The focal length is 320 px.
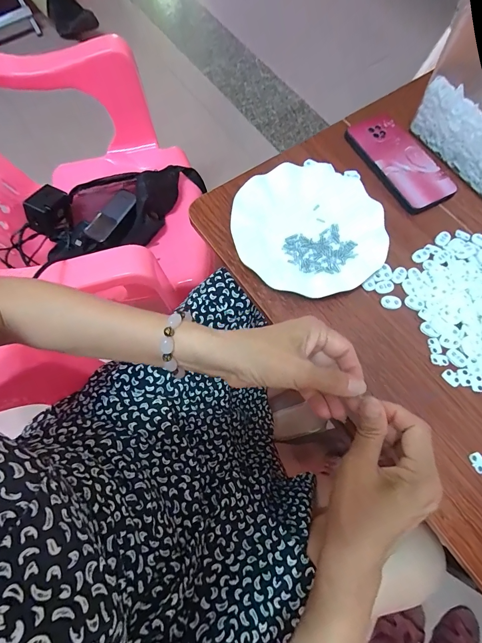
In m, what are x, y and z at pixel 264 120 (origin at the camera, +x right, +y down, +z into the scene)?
(0.091, -0.780, 1.229)

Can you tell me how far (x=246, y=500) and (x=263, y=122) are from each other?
1294mm

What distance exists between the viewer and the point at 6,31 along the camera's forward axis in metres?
1.315

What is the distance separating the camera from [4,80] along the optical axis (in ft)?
1.895

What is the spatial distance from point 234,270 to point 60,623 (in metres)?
0.338

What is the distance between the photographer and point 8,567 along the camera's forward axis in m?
0.182

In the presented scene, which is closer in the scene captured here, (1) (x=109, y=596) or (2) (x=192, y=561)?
(1) (x=109, y=596)

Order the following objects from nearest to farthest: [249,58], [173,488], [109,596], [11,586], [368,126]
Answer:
1. [11,586]
2. [109,596]
3. [173,488]
4. [368,126]
5. [249,58]

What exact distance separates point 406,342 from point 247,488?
292mm

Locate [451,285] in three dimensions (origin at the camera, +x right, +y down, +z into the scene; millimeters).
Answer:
(249, -43, 375)

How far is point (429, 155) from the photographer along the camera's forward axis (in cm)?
45.7

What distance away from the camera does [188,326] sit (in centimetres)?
26.4

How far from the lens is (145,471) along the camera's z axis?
39.1cm

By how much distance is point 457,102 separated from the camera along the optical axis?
1.354 feet

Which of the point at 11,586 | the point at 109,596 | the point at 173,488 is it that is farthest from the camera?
the point at 173,488

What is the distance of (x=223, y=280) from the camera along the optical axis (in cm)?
48.7

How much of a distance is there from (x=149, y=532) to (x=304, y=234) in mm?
387

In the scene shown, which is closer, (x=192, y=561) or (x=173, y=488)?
(x=192, y=561)

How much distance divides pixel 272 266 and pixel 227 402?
25.8 centimetres

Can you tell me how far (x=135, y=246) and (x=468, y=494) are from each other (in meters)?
0.472

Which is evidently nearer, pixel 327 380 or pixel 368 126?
pixel 327 380

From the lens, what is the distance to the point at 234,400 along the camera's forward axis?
1.828 feet

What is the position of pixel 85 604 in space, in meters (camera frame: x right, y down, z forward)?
(-0.098, 0.179, 0.200)
